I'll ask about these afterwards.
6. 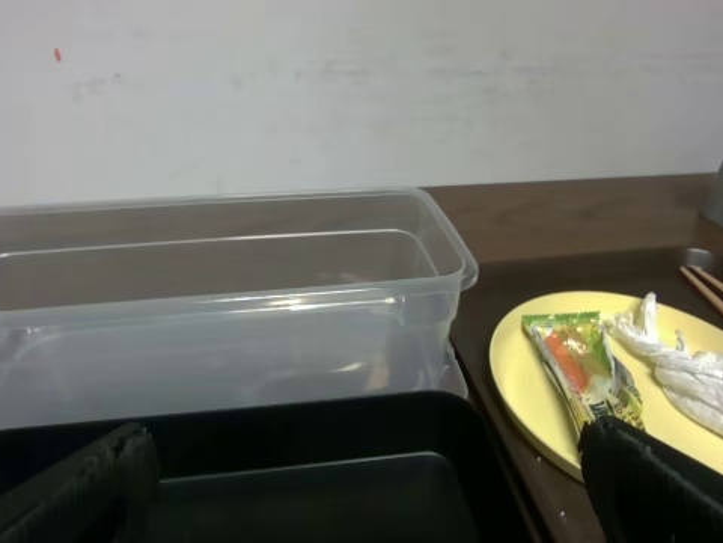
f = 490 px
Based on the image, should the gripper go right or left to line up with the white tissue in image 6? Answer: right
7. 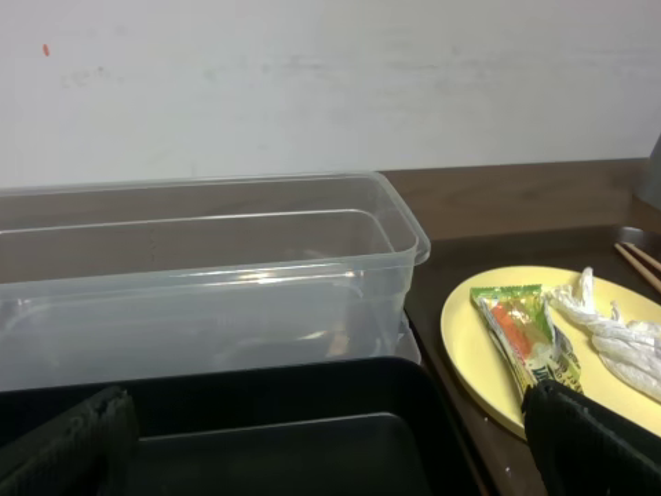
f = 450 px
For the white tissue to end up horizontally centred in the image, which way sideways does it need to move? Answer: left
